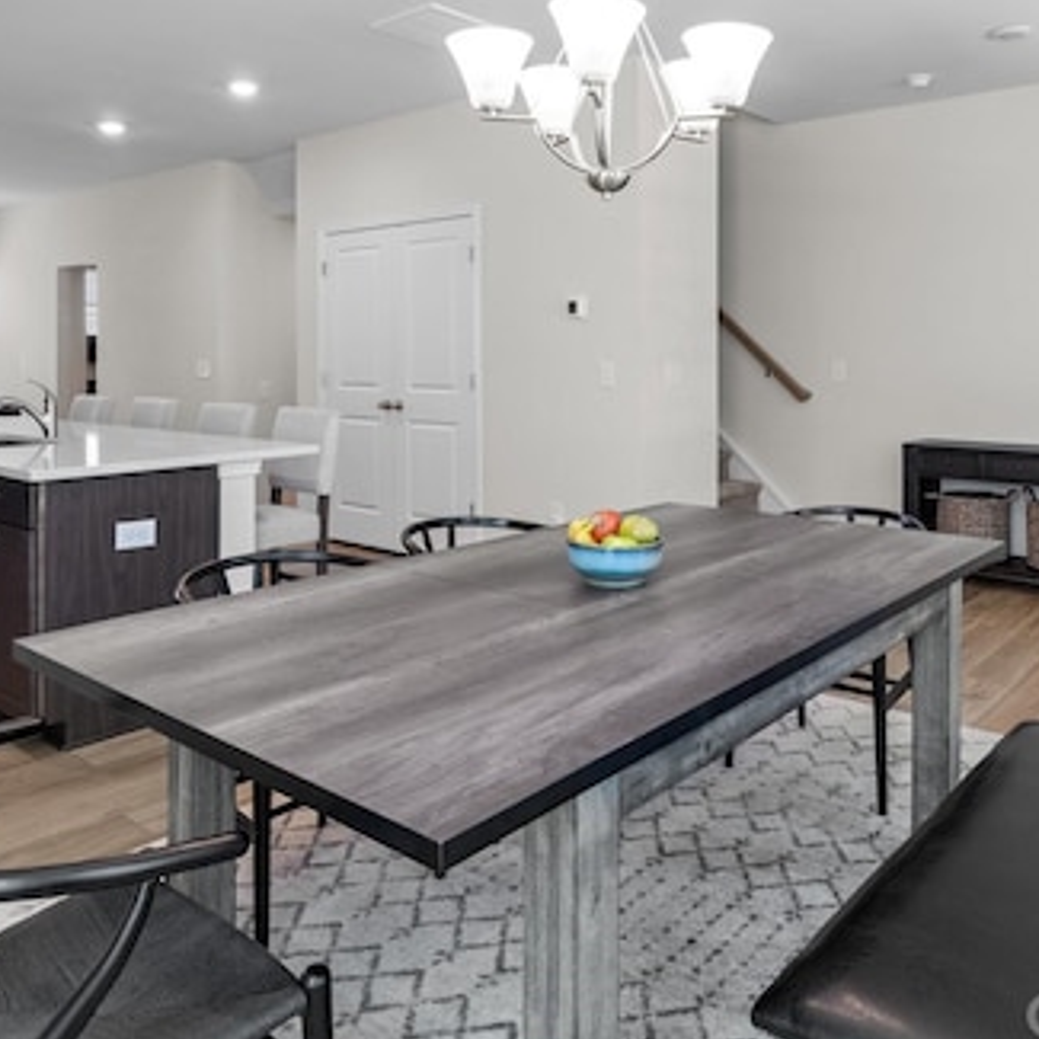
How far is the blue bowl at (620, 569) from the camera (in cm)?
203.7
